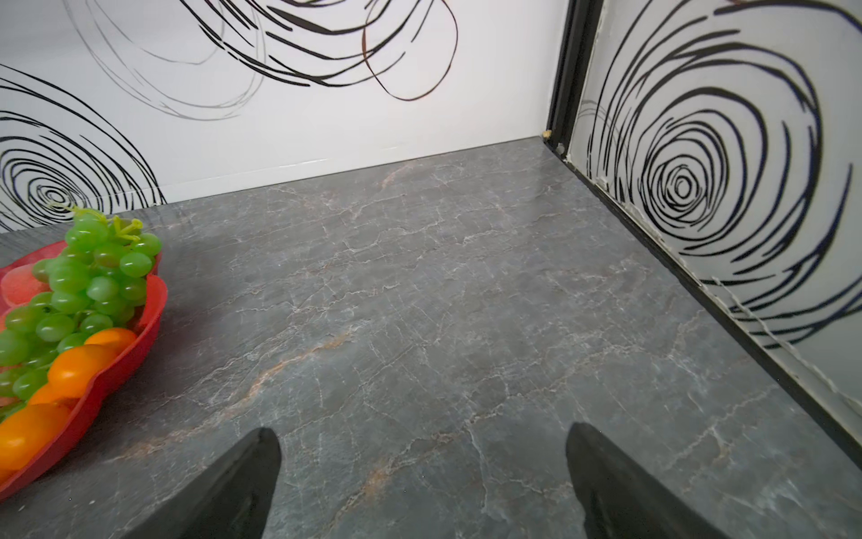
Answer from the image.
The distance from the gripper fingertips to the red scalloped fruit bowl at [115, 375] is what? 229 mm
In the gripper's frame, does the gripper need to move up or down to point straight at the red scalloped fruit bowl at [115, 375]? down
